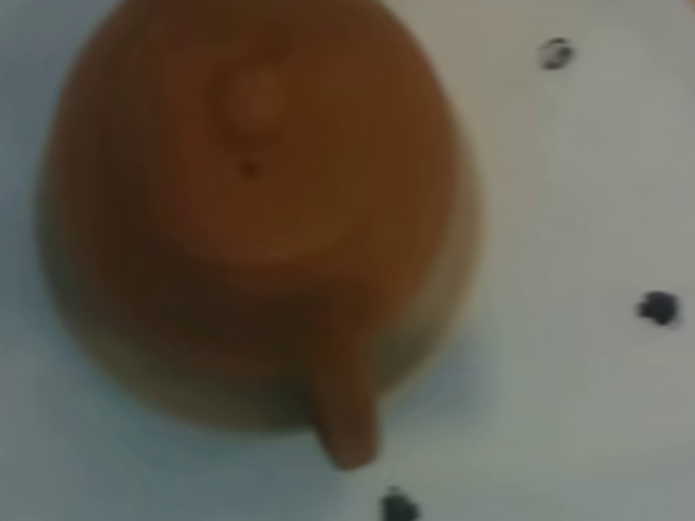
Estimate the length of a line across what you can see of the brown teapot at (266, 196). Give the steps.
True span ≈ 8.7 cm
Edges: (54, 127), (439, 252)
Span in the image = √((439 − 54)² + (252 − 127)²) = 405 px
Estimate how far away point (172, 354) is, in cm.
25.8
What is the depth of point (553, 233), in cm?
30.3
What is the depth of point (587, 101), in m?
0.31
